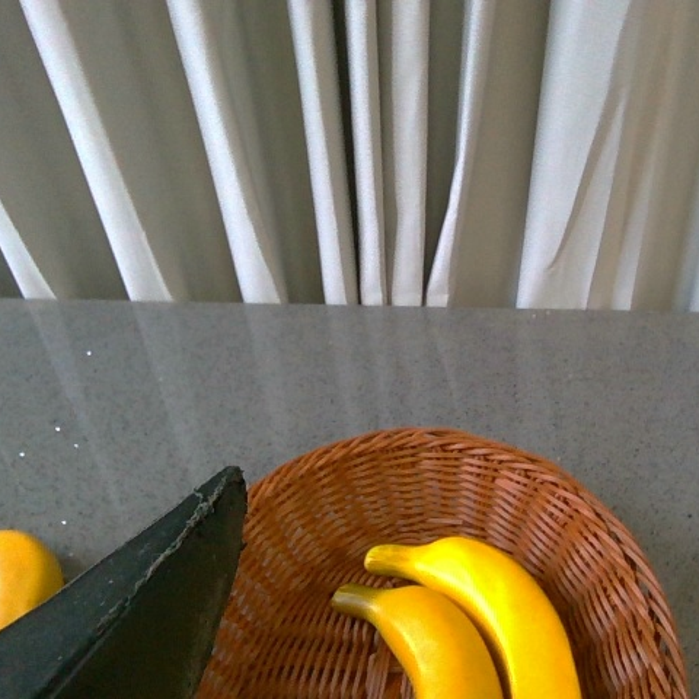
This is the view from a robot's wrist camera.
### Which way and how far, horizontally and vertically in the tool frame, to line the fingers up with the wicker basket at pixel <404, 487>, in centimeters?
left: 3.0 cm; down: 18.4 cm

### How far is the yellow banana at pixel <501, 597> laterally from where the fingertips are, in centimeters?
right: 2.2 cm

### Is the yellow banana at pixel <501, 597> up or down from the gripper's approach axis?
down

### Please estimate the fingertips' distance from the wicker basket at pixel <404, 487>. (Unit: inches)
roughly 10.7 in

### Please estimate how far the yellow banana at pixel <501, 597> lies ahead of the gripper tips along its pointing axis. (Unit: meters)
roughly 0.107 m

